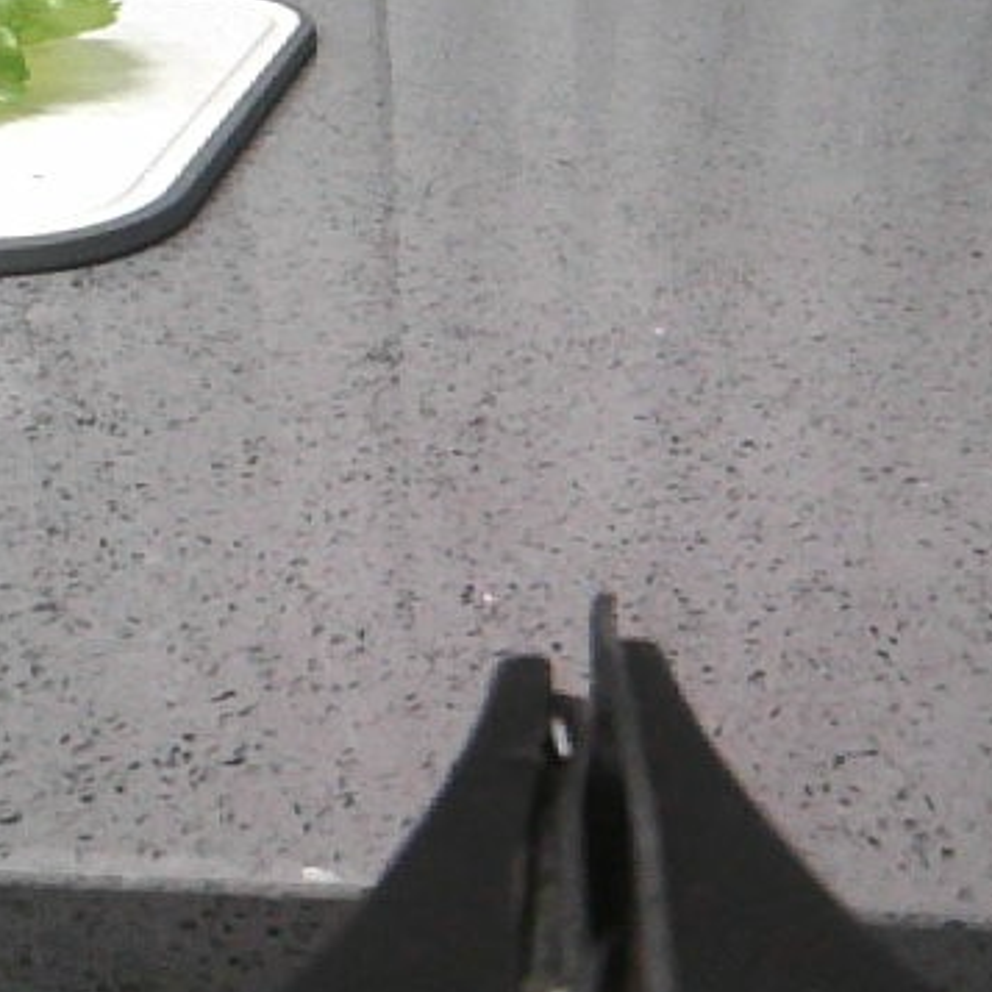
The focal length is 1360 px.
Sideways move to line up with the white cutting board located at [131, 115], please.
left: 13.7 cm
The white cutting board located at [131, 115] — how far ahead of the fingertips along the approach axis?
32.5 cm
